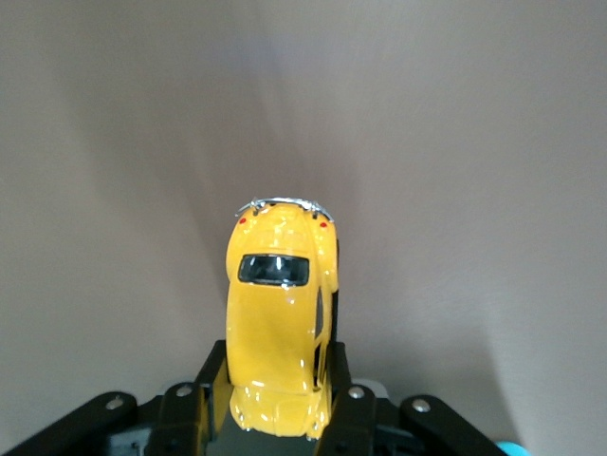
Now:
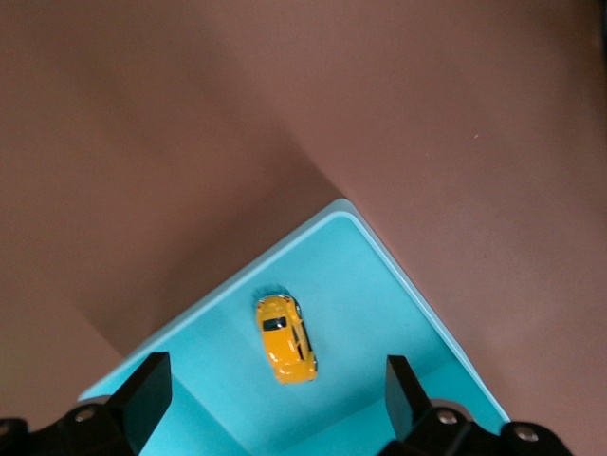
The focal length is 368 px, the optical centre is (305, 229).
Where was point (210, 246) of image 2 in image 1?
hidden
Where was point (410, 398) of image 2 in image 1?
on the gripper
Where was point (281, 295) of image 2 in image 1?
out of view
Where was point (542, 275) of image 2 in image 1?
out of view
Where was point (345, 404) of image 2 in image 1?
out of view
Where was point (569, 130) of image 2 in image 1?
out of view
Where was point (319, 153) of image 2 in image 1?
[524, 370]
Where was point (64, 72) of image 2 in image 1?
[148, 67]
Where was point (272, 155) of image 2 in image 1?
[448, 343]
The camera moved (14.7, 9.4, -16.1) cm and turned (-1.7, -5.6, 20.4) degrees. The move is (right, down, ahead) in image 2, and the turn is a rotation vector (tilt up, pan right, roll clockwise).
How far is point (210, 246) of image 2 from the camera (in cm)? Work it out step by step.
In image 1: hidden, so can't triangulate
Depth ~ 39.2 cm
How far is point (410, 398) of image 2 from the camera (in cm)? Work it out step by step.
In image 1: it moves with the camera, so can't triangulate
Depth ~ 11.5 cm
